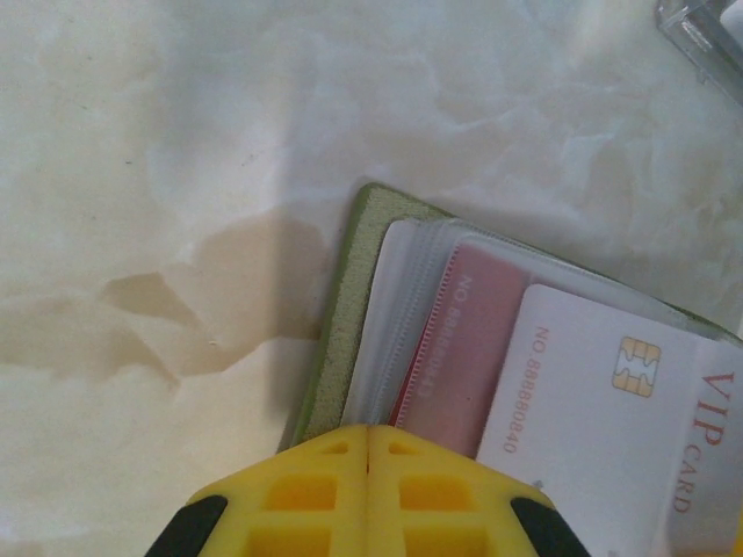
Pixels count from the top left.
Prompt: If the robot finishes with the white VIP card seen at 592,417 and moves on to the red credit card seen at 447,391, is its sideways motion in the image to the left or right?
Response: left

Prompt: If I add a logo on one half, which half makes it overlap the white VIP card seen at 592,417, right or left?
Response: right

